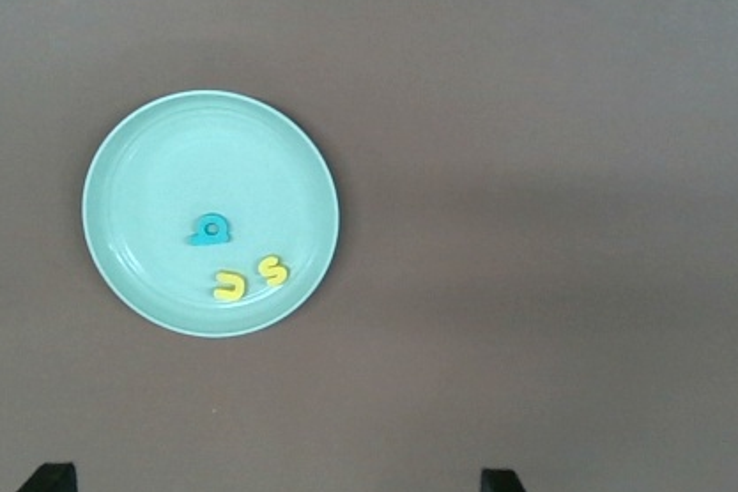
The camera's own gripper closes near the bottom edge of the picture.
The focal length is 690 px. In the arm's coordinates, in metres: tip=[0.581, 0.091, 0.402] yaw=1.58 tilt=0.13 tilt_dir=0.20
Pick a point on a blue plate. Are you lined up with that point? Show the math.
Blue plate: pixel (209, 200)
Spot straight below the gripper: (298, 189)
Gap right in the picture: about -0.071 m
Gap up in the picture: about -0.008 m
Picture right, in the arm's axes = (cos(yaw), sin(yaw)) = (cos(1.58), sin(1.58)) = (-0.009, 1.000)
Picture up, in the arm's axes = (-sin(yaw), cos(yaw)) = (-1.000, -0.009)
Move = gap right * picture right + gap up * picture up = -0.071 * (-0.009, 1.000) + (-0.008) * (-1.000, -0.009) = (0.009, -0.071) m
Goal = tip + move = (0.581, 0.091) + (0.009, -0.071) = (0.590, 0.020) m
Distance to move = sqrt(0.009^2 + (-0.071)^2) = 0.072 m
Lined up (within 0.02 m)? 0.072 >= 0.02, so no
